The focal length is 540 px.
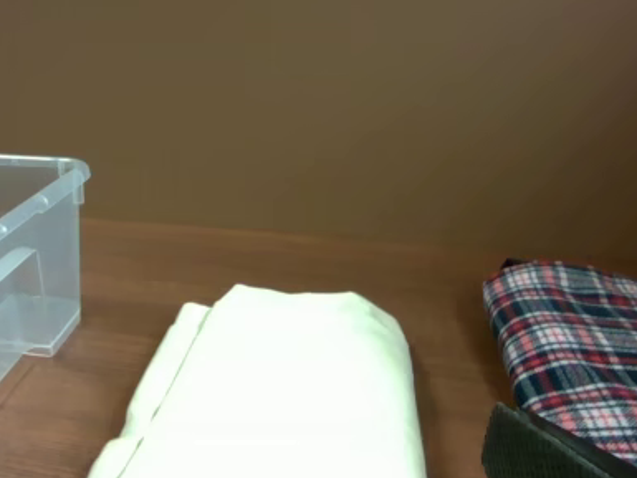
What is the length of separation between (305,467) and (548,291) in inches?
11.02

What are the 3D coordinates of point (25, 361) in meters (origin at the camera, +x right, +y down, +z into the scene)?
(-0.222, 0.093, 0.381)

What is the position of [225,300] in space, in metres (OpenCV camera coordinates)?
(-0.074, 0.048, 0.418)

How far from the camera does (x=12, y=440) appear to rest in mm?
314

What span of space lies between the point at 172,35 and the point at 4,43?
0.195 metres

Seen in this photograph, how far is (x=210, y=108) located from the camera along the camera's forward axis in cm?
57.4

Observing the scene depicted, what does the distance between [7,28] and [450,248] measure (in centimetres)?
54.7

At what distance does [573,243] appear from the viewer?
0.637 meters

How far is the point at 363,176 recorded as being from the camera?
606 mm

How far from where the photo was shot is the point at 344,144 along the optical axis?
590mm

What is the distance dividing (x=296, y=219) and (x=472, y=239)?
7.83 inches

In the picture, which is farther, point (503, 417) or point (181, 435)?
point (181, 435)

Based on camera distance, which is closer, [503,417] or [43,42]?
[503,417]

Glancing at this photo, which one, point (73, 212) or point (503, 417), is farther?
point (73, 212)

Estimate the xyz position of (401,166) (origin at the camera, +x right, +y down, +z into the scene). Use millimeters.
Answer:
(87, -79, 600)

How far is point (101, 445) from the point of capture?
322mm

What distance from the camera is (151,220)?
637 millimetres

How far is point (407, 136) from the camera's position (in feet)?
1.918

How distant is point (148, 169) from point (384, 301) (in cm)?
30.8

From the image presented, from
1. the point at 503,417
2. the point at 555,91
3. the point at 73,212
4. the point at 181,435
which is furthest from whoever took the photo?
the point at 555,91

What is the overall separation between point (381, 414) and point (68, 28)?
493mm

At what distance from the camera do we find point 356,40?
0.539 m

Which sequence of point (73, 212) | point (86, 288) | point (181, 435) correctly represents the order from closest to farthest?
1. point (181, 435)
2. point (73, 212)
3. point (86, 288)
